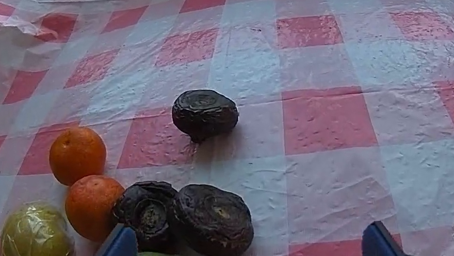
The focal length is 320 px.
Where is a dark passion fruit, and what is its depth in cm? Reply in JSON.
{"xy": [204, 114], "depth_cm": 18.4}
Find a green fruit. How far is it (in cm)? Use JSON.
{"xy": [35, 242], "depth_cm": 14.8}
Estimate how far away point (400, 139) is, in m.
0.178
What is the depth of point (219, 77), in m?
0.247
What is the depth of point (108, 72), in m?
0.291
